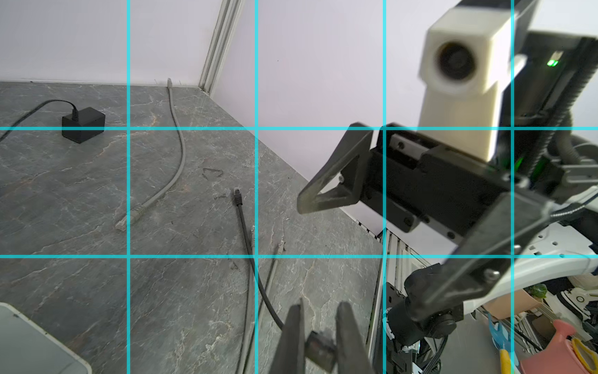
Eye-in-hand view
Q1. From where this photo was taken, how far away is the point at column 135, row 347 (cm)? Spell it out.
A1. Twenty-six centimetres.

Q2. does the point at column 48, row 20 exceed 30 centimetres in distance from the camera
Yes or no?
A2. Yes.

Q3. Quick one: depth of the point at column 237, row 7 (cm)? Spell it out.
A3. Sixty-eight centimetres.

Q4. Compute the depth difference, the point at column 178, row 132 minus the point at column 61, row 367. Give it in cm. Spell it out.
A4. Thirty-three centimetres.

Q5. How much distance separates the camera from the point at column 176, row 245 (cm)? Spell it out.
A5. Thirty-five centimetres.

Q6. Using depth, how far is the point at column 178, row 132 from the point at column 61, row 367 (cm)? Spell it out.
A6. Forty-two centimetres.

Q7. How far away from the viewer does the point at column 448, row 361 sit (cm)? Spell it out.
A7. Forty-five centimetres.

